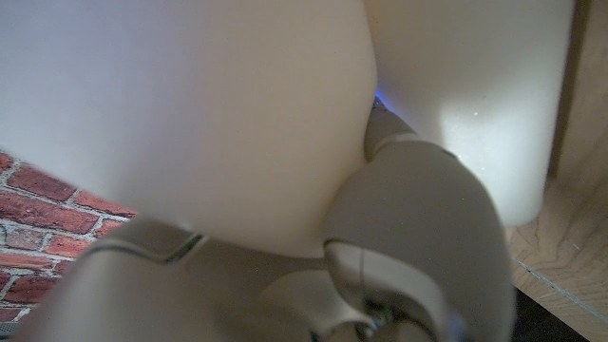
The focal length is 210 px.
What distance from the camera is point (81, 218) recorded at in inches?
18.79

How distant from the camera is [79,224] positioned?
48.2 cm
